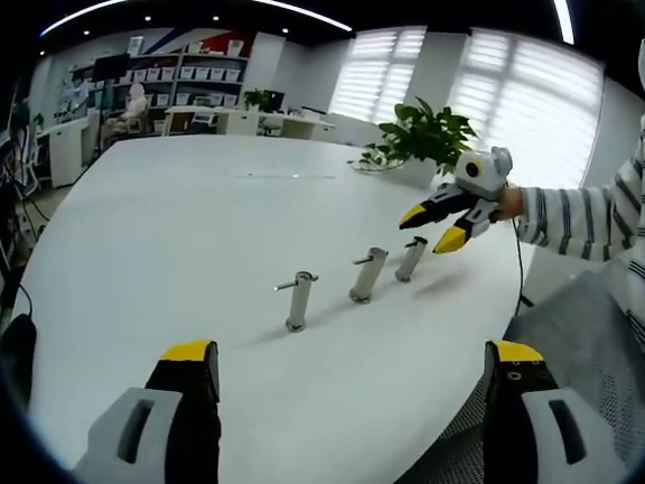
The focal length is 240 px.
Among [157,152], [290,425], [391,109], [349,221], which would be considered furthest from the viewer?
[391,109]

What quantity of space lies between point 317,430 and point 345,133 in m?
4.10

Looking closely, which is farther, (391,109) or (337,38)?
(337,38)

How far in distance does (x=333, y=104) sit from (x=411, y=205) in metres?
4.10

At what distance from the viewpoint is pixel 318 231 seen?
0.39m

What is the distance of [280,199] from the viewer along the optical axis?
0.46m

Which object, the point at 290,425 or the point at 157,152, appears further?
the point at 157,152

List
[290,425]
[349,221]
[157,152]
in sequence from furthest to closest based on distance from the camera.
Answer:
[157,152]
[349,221]
[290,425]

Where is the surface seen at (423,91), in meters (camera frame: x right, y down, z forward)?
(1.235, -1.932, 2.378)

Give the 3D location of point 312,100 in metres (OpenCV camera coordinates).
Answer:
(-0.268, -2.974, 4.376)

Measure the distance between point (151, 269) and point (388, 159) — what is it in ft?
2.73

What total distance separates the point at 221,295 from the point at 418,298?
0.24 m

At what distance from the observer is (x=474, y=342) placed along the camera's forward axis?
0.23 m

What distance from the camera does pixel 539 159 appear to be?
1459 mm

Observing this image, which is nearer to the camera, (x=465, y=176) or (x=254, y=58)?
(x=465, y=176)

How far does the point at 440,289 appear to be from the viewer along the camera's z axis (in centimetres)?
32.1

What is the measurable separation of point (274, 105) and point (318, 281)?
3.77 meters

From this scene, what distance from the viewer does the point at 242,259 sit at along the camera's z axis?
286 millimetres

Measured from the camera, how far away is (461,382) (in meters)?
0.18

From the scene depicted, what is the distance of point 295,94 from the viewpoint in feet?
15.89

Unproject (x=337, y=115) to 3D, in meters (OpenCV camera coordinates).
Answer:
(0.224, -2.243, 3.812)

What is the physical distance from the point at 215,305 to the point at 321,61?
5454 mm

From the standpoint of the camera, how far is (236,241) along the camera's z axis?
1.030ft
